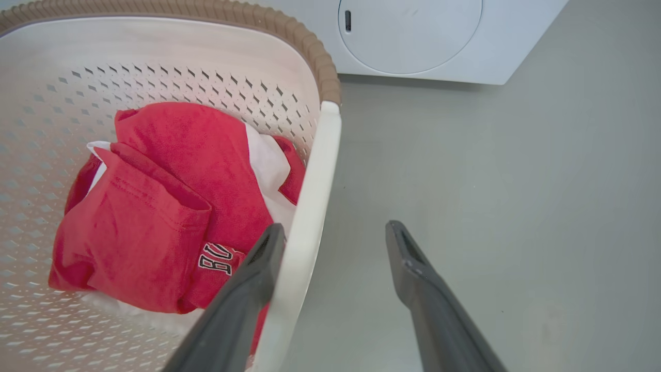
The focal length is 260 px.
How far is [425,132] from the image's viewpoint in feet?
0.851

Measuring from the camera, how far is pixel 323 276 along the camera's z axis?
236 mm

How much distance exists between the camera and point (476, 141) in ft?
0.826

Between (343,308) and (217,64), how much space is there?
0.223m

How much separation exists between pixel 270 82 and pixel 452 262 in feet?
0.704

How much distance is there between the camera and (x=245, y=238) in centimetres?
19.4

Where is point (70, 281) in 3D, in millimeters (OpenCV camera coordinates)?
(-214, 79, 198)

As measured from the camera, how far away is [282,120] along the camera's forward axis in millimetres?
208

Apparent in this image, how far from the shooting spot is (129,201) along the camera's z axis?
18.3cm

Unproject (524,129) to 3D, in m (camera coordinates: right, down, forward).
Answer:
(0.194, -0.056, 0.249)

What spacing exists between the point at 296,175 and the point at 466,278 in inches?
6.90

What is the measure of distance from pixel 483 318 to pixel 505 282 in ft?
0.119

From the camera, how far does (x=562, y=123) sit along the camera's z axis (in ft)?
0.808

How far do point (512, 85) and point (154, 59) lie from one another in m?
0.331

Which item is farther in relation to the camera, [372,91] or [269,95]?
[372,91]

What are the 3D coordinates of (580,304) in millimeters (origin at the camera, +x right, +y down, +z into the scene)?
(216, 103, 210)

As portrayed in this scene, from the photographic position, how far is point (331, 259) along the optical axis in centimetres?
23.9

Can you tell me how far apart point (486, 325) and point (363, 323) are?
104mm

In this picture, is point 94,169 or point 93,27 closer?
point 93,27

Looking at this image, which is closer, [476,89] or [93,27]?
[93,27]

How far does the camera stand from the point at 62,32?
0.170m
